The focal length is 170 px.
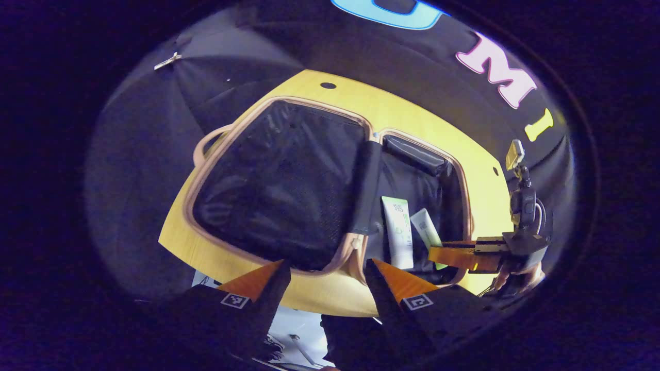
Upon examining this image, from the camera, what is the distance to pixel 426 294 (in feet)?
0.202

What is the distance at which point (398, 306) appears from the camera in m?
0.062

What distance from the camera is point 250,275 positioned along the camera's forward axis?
0.313ft

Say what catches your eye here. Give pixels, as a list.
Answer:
- suitcase (309, 103)
- yellow table (412, 113)
